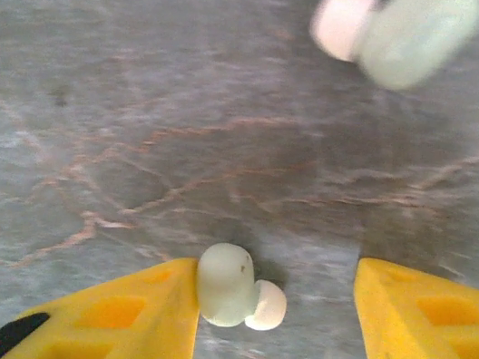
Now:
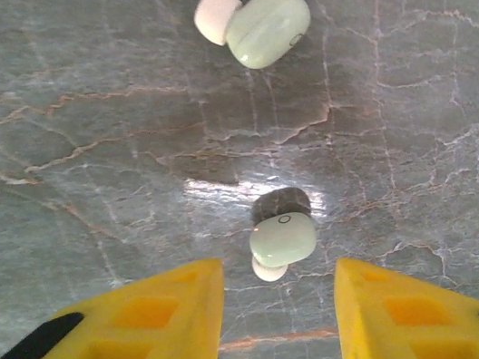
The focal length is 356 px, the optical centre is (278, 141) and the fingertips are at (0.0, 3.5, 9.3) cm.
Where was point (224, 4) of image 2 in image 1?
[355, 7]
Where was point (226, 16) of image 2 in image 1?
[356, 22]
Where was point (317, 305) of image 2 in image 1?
out of view
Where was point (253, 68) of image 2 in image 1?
[389, 89]
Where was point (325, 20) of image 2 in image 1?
out of view
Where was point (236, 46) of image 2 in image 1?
[371, 60]
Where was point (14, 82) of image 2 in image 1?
[108, 117]
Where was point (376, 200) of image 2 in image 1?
out of view
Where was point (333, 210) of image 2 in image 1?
out of view
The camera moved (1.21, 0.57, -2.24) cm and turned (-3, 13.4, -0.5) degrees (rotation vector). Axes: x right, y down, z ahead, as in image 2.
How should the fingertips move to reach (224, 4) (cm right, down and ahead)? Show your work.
Match in image 1: (355, 7)
Lens distortion: small
Corrected for the turn = (355, 7) rotated by (3, -13.4, 0.5) degrees = (273, -11)
Disparity in x = 273 - 224 = 49 px
Pixels from centre = 273 - 278 = -5 px
Depth = (focal length * move right - pixels from centre * move ahead) / disparity = (356 * 1.21 - (-5) * (-2.24)) / 49 = (430.76 - 11.2) / 49 = 419.56 / 49 = 8.6 cm
Right of the camera = (x - centre x) * depth / focal length = (224 - 278) * 8.6 / 356 = -1.3 cm
Down from the camera = (y - centre y) * depth / focal length = (4 - 141) * 8.6 / 356 = -3.3 cm
Offset = (right, down, depth) - fingertips = (-1.3, -3.3, 8.6) - (0.0, 3.5, 9.3) = (-1.3, -6.8, -0.7) cm
Would closing now pinch that exact spot? no
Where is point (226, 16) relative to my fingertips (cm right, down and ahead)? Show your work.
Match in image 1: (356, 22)
Lens distortion: small
Corrected for the turn = (356, 22) rotated by (3, -13.4, 0.5) degrees = (273, 4)
Disparity in x = 273 - 226 = 47 px
Pixels from centre = 273 - 278 = -5 px
Depth = (focal length * move right - pixels from centre * move ahead) / disparity = (356 * 1.21 - (-5) * (-2.24)) / 47 = (430.76 - 11.2) / 47 = 419.56 / 47 = 8.9 cm
Right of the camera = (x - centre x) * depth / focal length = (226 - 278) * 8.9 / 356 = -1.3 cm
Down from the camera = (y - centre y) * depth / focal length = (16 - 141) * 8.9 / 356 = -3.1 cm
Offset = (right, down, depth) - fingertips = (-1.3, -3.1, 8.9) - (0.0, 3.5, 9.3) = (-1.3, -6.6, -0.4) cm
Would closing now pinch that exact spot? no
